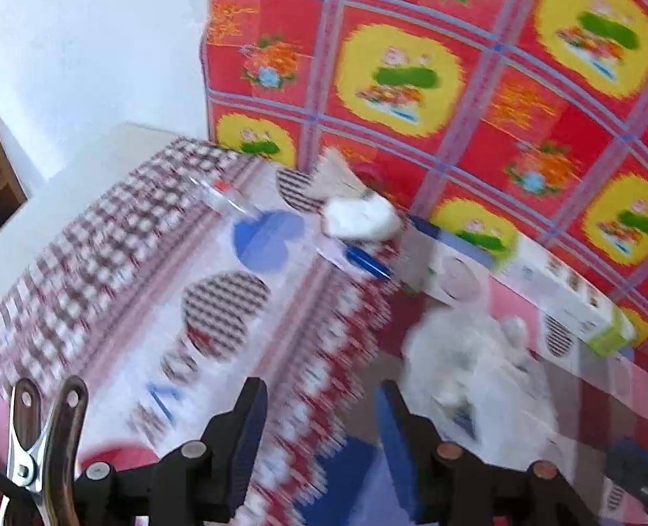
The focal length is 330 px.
I need the depth offset of the surface at (550, 252) relative to the surface at (458, 340), please. Measure in centimeters.

6.4 cm

Of the surface at (536, 297) and the surface at (184, 412), is the latter farther from the camera?

no

camera to the surface at (71, 105) distance pls
Measure in centimeters.

46.4 cm

What is the depth value of the surface at (66, 175), in centimeters?

35.7 cm

Depth of the surface at (187, 396) from the viewer, in centimeters?

22.2 cm

Work out how far the surface at (71, 105) is from the surface at (536, 297). Measure in centimeters.

85.1 cm

dist the surface at (550, 252) to the surface at (184, 412), in centimeters?

41.5 cm

